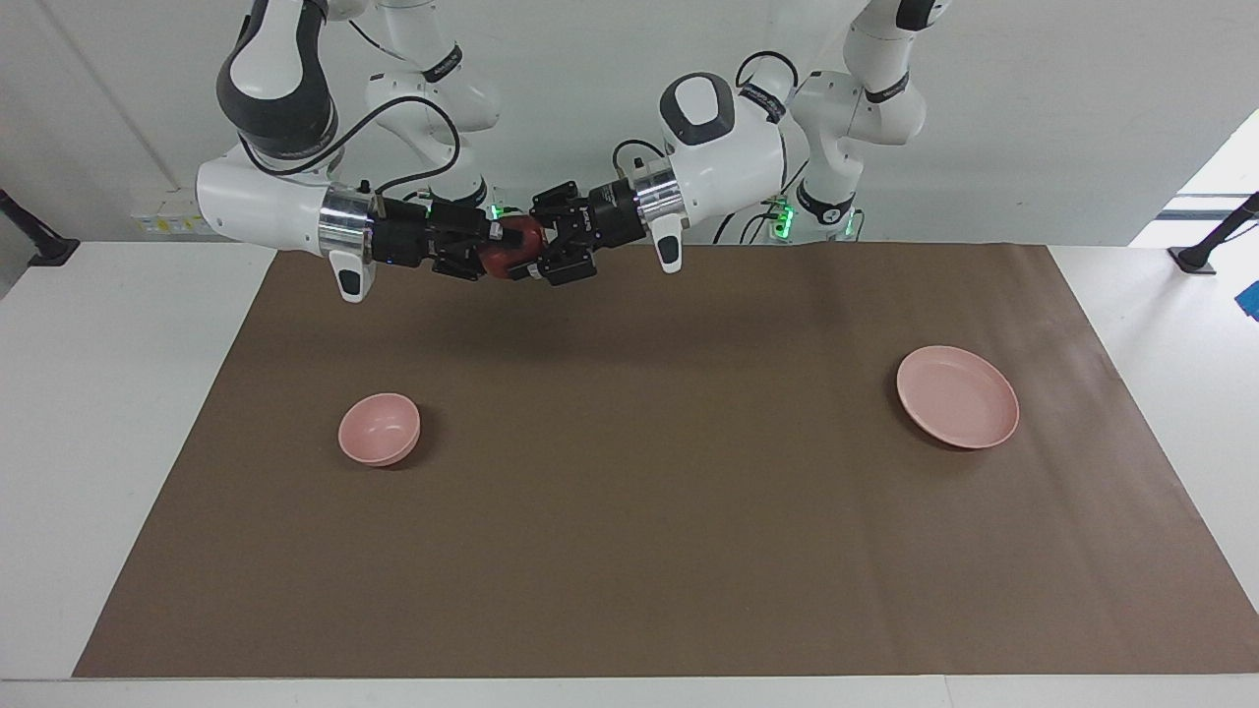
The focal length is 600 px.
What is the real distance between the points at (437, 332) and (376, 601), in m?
0.468
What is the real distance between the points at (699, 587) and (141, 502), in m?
0.838
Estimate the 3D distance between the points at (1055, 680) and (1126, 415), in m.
0.492
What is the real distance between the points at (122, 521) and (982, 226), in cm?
237.6
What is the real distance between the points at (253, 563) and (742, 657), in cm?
69.1
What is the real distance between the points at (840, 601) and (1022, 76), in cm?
154.7
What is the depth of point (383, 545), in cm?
87.5
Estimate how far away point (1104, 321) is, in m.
1.143
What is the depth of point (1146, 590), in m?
0.855
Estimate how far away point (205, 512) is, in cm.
89.8
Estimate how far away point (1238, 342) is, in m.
1.129
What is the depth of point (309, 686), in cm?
77.0
